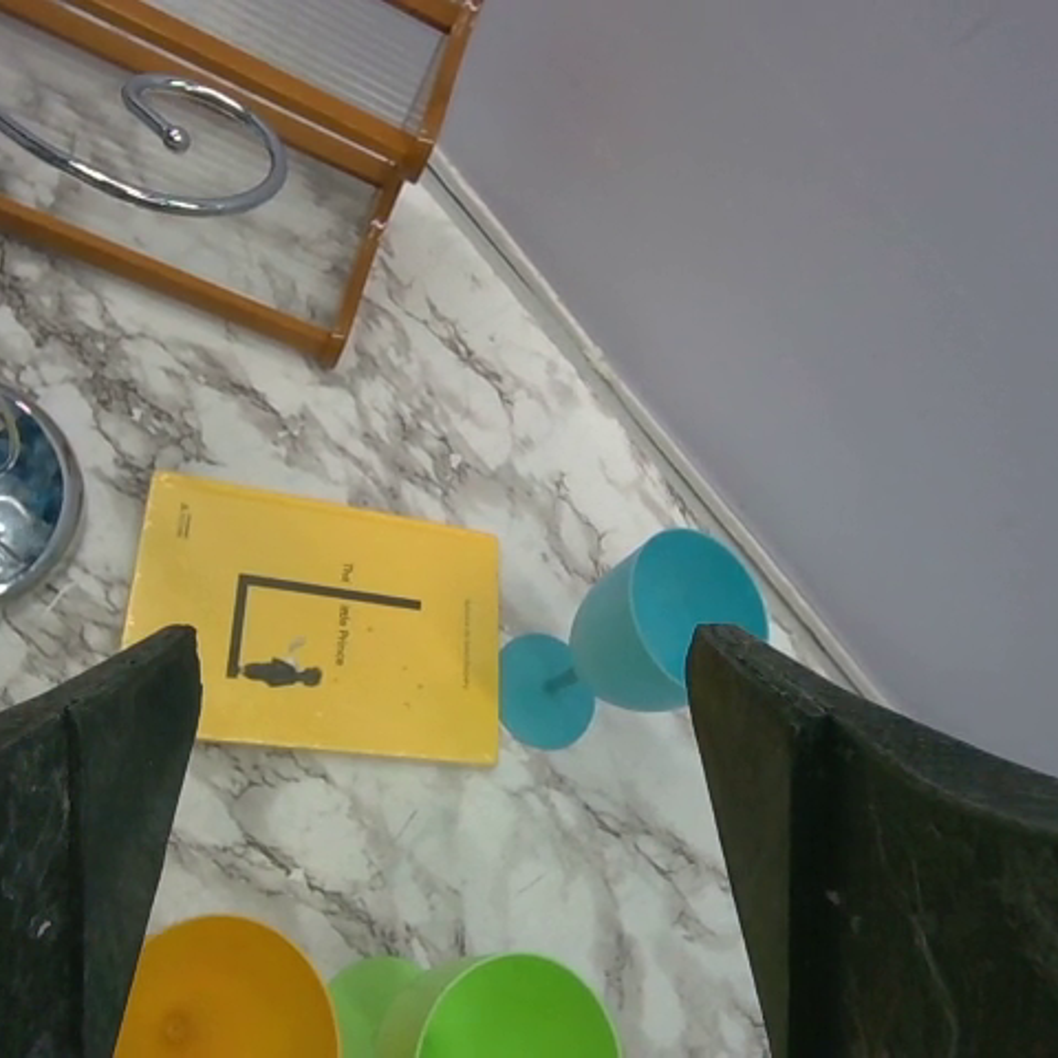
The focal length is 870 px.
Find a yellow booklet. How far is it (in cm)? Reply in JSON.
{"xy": [344, 622], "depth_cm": 50.2}
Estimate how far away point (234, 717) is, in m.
0.458
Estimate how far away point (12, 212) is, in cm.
50.1
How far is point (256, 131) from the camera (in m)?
0.614
